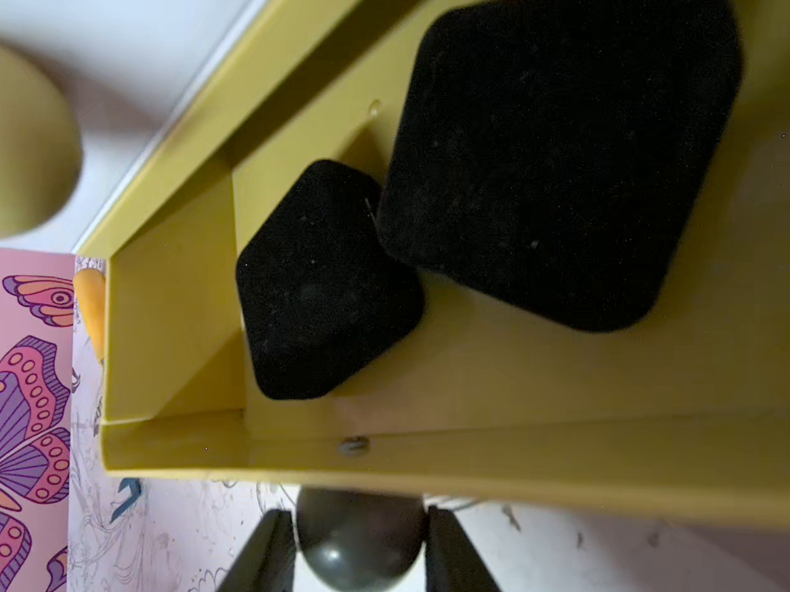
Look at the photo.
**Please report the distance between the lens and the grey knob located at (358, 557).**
8.5 cm

